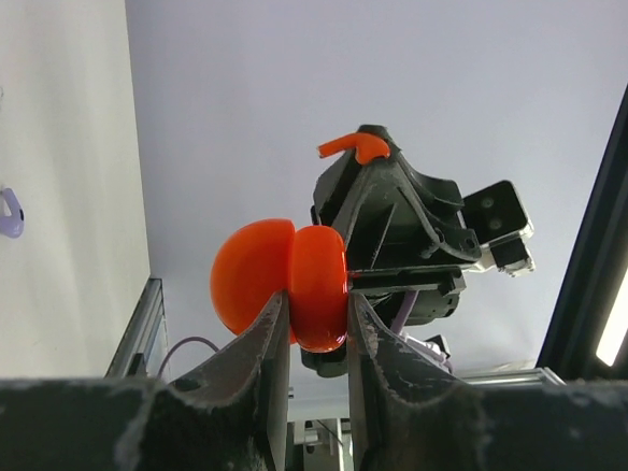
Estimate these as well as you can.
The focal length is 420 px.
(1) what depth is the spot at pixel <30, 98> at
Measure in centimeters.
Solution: 31.8 cm
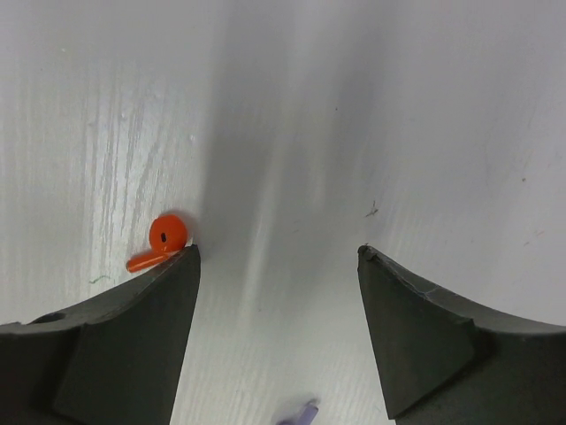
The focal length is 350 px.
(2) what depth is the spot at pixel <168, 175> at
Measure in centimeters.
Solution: 14.1 cm
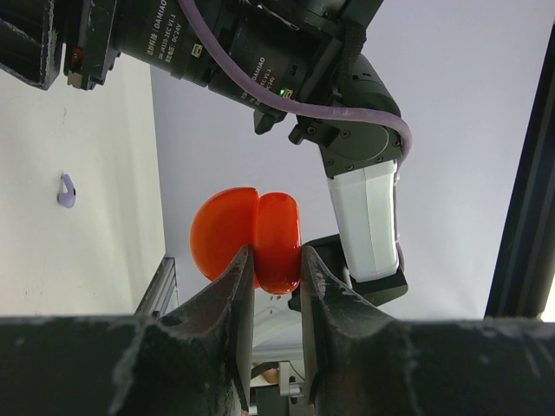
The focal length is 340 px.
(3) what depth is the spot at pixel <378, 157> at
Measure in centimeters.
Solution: 24.8 cm
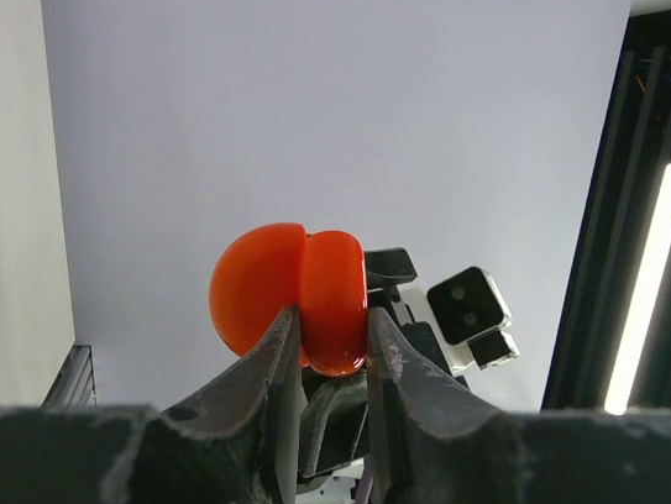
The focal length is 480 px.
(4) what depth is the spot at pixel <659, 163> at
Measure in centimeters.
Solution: 204.5 cm
